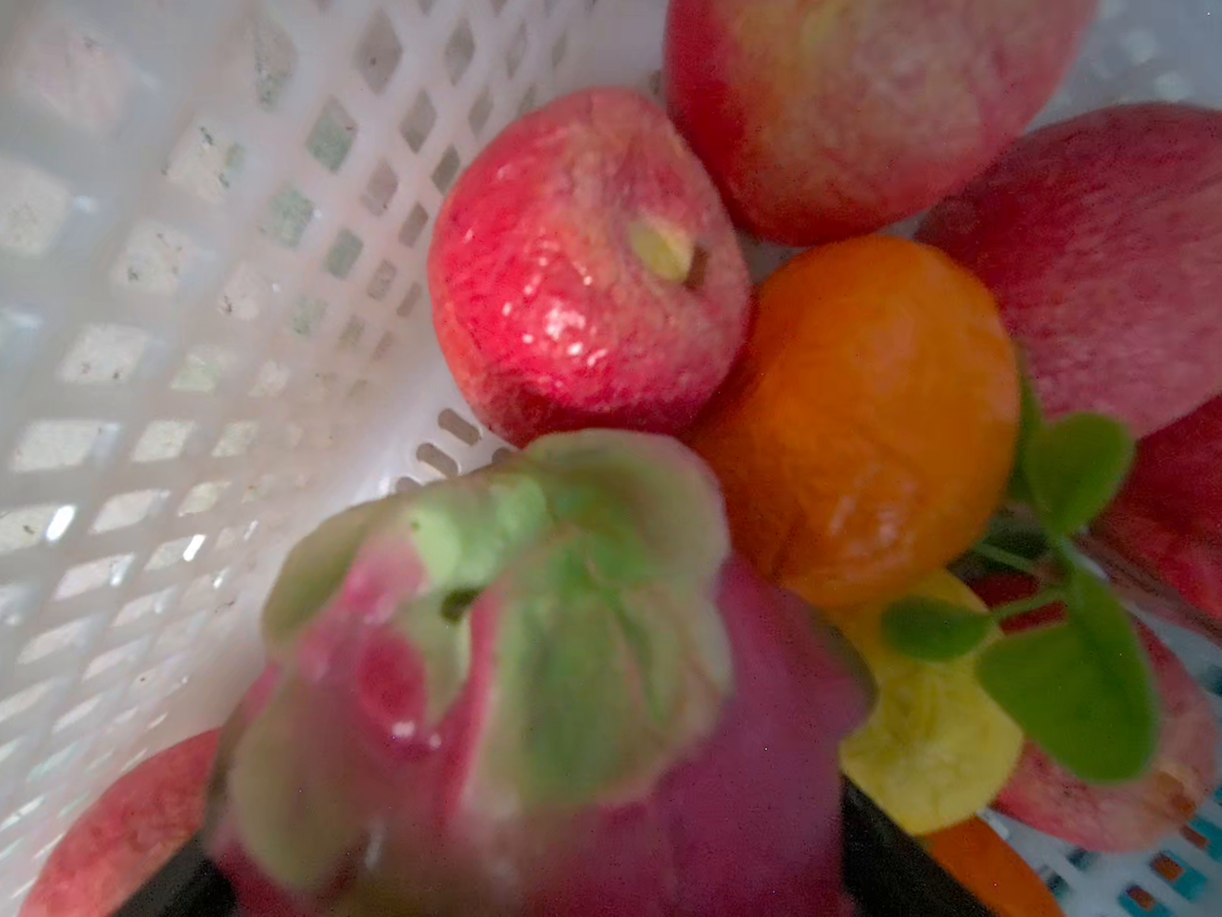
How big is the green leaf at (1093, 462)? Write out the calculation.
True span ≈ 1.4 cm
Endpoints: (1032, 493), (1133, 442)
Span in pixels = √((1133 − 1032)² + (493 − 442)²) = 113 px
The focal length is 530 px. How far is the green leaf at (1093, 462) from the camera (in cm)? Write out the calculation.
Distance = focal length × true span / span in pixels = 530 × 1.4 / 113 = 6.6 cm
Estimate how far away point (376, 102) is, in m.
0.06
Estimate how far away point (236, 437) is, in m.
0.08
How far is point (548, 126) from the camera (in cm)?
7.4
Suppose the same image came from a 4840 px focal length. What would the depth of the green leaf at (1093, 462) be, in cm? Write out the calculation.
Distance = focal length × true span / span in pixels = 4840 × 1.4 / 113 = 60.0 cm
